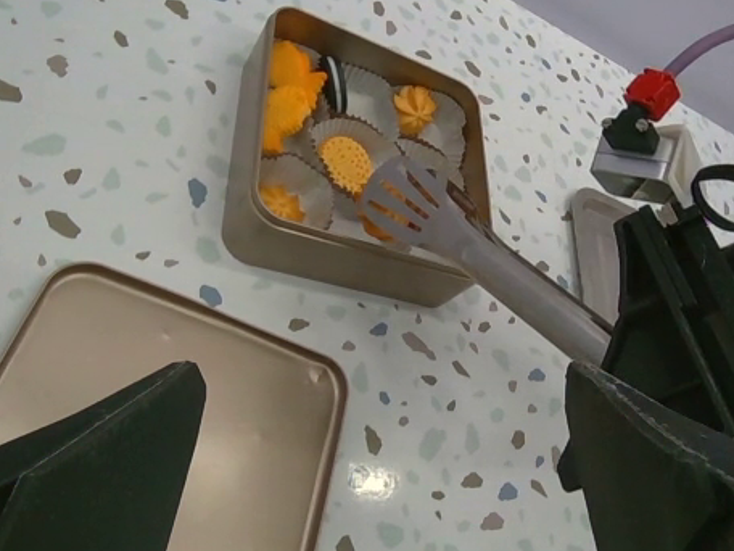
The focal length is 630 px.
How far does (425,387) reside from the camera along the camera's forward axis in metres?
0.446

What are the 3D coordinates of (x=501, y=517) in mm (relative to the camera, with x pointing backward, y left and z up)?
(-433, -94, -169)

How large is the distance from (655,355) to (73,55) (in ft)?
1.287

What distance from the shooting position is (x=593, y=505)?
12.5 centimetres

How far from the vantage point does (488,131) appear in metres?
0.603

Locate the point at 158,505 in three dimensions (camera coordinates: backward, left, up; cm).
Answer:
(-12.6, 4.0, -4.5)

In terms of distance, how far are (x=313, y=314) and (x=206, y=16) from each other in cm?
24.8

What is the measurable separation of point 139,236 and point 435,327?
0.709 ft

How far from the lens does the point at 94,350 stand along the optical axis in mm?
350

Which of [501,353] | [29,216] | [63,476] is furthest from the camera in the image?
[501,353]

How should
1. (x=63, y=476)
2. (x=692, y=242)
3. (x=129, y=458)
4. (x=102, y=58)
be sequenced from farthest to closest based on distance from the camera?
(x=102, y=58) > (x=692, y=242) > (x=129, y=458) > (x=63, y=476)

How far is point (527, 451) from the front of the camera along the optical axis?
1.531ft

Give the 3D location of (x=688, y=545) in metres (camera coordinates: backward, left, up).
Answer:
(-0.082, -0.044, -0.037)

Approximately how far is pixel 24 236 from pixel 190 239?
0.297ft

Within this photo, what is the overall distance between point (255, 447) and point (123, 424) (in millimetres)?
271

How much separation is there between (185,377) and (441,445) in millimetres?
321

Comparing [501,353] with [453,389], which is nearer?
[453,389]

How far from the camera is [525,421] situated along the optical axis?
1.567 ft

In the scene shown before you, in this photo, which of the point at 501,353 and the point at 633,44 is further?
the point at 633,44

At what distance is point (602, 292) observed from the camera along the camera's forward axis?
58.6 cm

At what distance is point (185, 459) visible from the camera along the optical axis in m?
0.141

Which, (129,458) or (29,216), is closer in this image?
(129,458)

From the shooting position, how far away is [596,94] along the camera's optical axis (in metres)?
0.740
